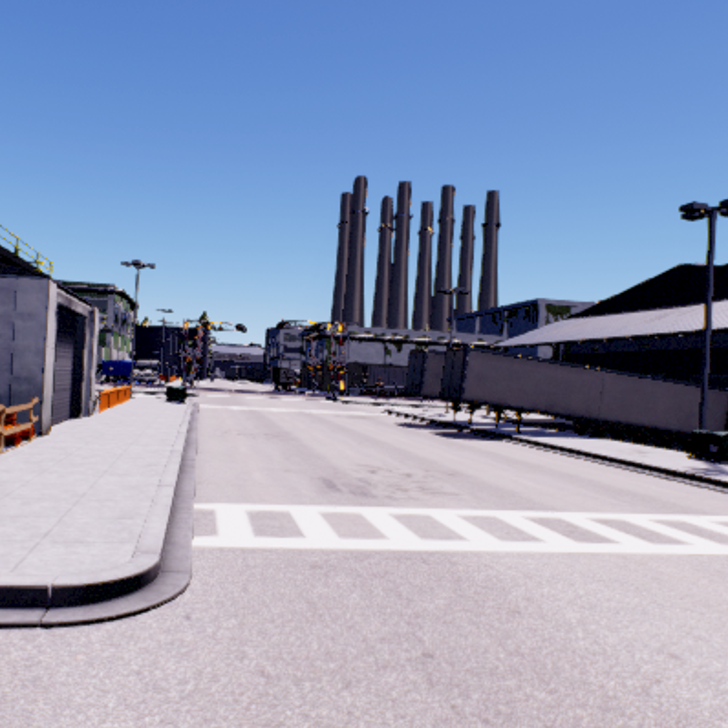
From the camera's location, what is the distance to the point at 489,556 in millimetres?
9326

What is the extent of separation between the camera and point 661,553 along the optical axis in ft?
34.6

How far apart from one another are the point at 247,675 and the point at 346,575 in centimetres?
297

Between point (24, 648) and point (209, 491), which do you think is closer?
point (24, 648)

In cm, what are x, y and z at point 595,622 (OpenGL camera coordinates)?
(255, -295, -708)

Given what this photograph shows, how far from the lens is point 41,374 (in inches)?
658

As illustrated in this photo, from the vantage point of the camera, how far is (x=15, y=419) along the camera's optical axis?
50.1 feet

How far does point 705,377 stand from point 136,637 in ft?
82.1

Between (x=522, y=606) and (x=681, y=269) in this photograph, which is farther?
(x=681, y=269)

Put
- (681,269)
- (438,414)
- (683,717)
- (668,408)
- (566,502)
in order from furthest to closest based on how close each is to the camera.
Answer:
(438,414), (681,269), (668,408), (566,502), (683,717)

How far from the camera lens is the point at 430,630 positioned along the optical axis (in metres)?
6.35

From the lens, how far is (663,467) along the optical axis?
2060 centimetres

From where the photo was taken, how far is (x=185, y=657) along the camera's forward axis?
16.7 feet

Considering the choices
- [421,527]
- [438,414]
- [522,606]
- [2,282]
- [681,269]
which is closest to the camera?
[522,606]

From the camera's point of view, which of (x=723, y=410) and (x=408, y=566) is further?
(x=723, y=410)

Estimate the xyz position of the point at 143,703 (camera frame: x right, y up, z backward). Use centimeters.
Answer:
(-173, -265, -432)

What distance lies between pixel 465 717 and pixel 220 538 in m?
5.14

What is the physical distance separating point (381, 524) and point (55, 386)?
15154mm

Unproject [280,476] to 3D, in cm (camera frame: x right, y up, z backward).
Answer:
(-222, -291, -1486)

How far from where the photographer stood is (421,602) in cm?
711

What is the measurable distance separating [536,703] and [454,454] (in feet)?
57.3

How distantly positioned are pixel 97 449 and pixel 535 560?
38.1 feet

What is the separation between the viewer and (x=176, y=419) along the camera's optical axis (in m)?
26.0
